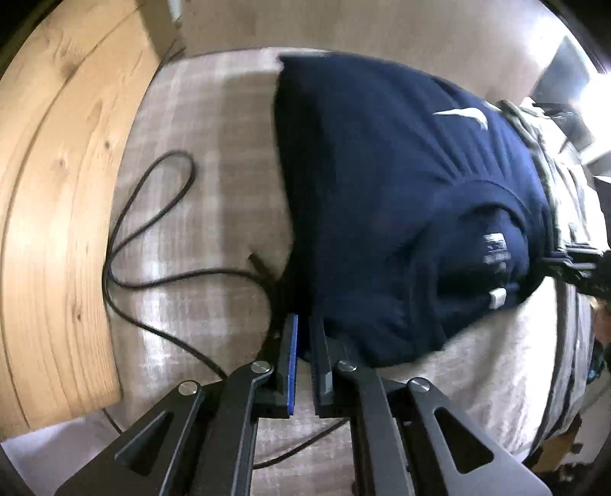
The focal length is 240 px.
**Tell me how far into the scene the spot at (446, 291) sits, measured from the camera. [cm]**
Approx. 12.2 centimetres

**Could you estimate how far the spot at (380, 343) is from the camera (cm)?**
Approx. 11.9 centimetres

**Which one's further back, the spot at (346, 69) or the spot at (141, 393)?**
The spot at (346, 69)

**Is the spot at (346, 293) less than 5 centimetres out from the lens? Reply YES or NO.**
NO

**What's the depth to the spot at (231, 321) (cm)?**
Approx. 14.3 centimetres

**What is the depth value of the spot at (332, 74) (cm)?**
Approx. 13.7 centimetres

